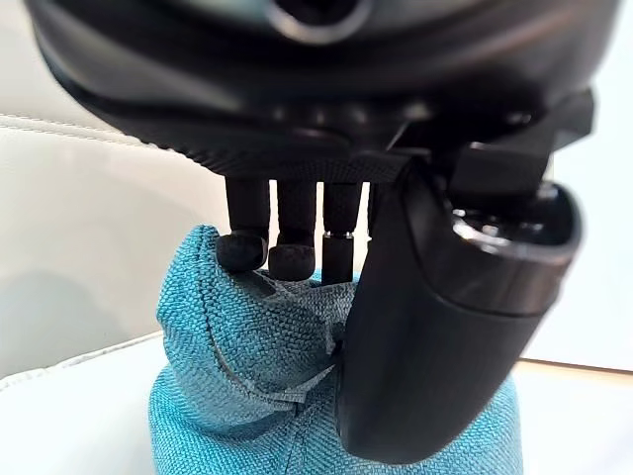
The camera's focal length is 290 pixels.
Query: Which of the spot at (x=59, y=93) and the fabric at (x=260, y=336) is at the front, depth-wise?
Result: The fabric at (x=260, y=336).
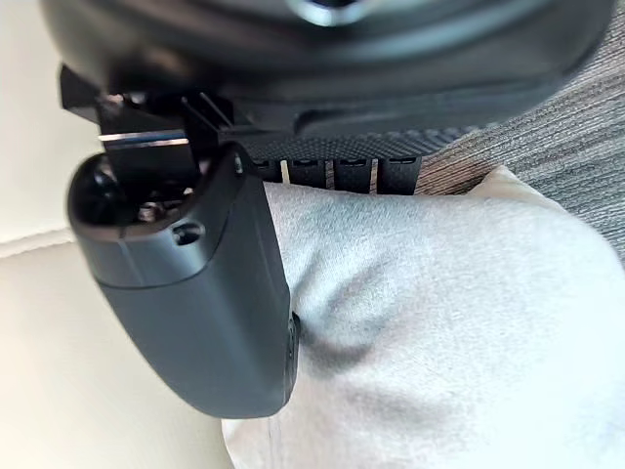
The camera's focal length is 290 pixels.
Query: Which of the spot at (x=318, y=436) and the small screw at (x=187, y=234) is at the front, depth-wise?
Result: The small screw at (x=187, y=234).
